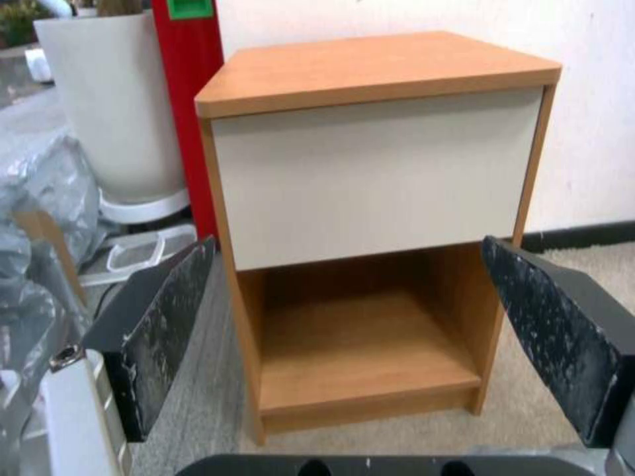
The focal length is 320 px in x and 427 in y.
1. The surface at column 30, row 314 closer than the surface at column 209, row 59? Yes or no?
yes
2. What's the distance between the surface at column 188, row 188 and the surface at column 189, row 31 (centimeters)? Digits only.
29.2
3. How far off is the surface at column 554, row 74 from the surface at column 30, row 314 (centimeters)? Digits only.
82.5
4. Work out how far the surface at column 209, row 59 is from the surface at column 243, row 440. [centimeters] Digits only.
62.0
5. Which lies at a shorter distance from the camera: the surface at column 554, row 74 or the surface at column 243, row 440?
surface at column 554, row 74
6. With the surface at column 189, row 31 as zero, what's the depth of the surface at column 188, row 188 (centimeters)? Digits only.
13.5
